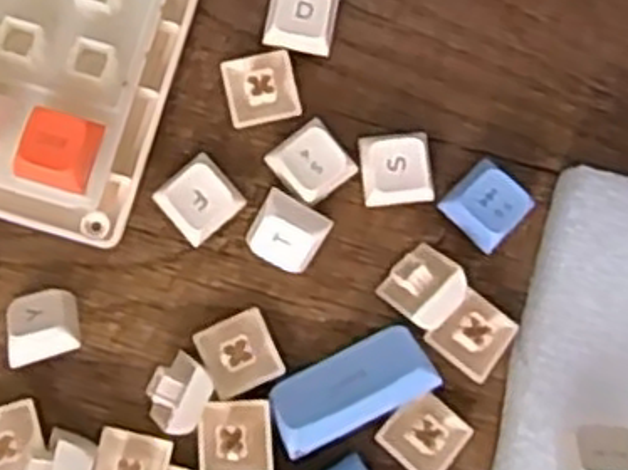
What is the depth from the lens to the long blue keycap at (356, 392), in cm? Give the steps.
Edge pixels: (275, 428), (425, 353)
Real span parallel to the image plane: about 4.2 cm
Span in the image = sqrt((425 - 275)^2 + (428 - 353)^2) = 168 px
Focal length: about 1030 px
Depth = focal length * real span / span in the image = 1030 * 4.2 / 168 = 25.8 cm
